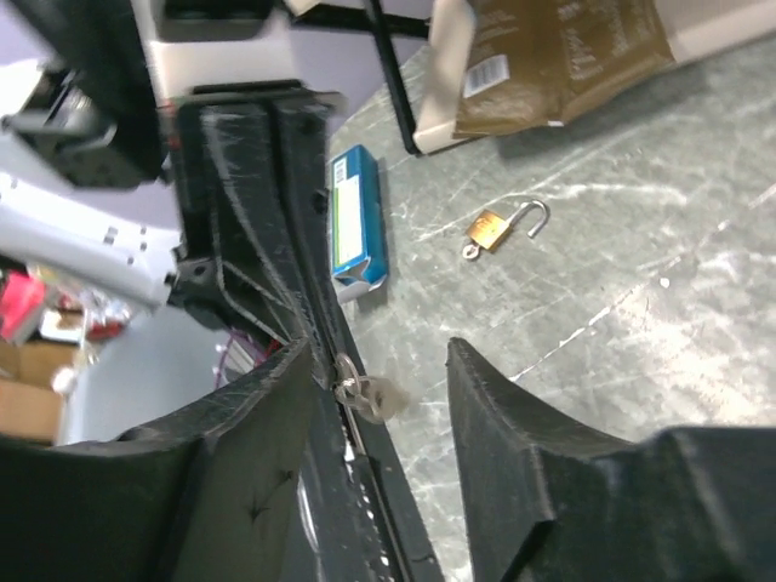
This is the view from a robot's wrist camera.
If a vertical line through the gripper splits the frame and I delete the piece lacking the brass padlock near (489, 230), is it the left or right piece that gets deleted?
Left
If you read the photo like a line of English text, does the brown bag near (548, 60) come after or before the middle?
After
From the camera's view, if a tape measure were pulled out from the gripper to reach the brass padlock, which way would it extend, right or left?
Right
